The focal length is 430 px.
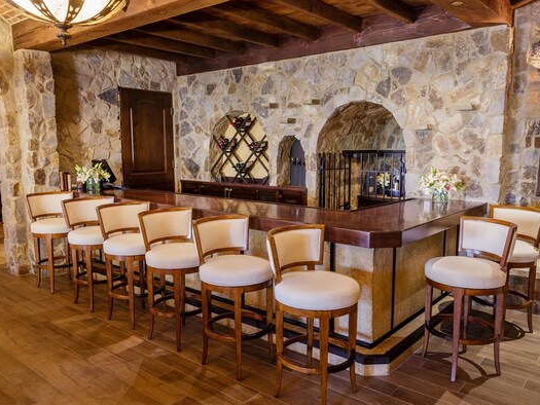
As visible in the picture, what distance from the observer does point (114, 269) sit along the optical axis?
185 inches

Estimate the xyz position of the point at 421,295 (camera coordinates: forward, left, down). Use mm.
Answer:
(3361, -1195, 735)

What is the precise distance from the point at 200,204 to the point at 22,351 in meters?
1.63

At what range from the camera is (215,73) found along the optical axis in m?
6.05

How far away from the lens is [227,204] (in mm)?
3637

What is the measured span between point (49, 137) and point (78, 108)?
0.69 meters

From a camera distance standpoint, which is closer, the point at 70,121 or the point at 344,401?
the point at 344,401

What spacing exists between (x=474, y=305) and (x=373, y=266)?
1.77 m

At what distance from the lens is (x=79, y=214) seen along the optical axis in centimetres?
402

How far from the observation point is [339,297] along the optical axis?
7.21 feet

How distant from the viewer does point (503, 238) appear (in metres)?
2.67

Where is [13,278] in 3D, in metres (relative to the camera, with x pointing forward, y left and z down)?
(4.83, 2.82, 0.83)

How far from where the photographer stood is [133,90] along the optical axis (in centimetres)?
590

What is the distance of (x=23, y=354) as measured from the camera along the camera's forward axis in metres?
3.00

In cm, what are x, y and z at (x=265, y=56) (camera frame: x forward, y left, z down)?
(542, 5, -184)

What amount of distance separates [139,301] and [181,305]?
34.5 inches

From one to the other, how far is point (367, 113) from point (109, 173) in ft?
11.0

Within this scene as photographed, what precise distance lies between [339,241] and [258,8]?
260cm

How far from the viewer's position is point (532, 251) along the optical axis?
3.11m

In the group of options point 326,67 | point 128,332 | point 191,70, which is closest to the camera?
point 128,332

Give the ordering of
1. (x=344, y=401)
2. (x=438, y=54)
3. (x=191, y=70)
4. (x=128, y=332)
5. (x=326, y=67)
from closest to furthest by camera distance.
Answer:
1. (x=344, y=401)
2. (x=128, y=332)
3. (x=438, y=54)
4. (x=326, y=67)
5. (x=191, y=70)

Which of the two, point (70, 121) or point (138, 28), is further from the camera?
point (70, 121)

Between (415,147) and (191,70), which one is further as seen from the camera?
(191,70)
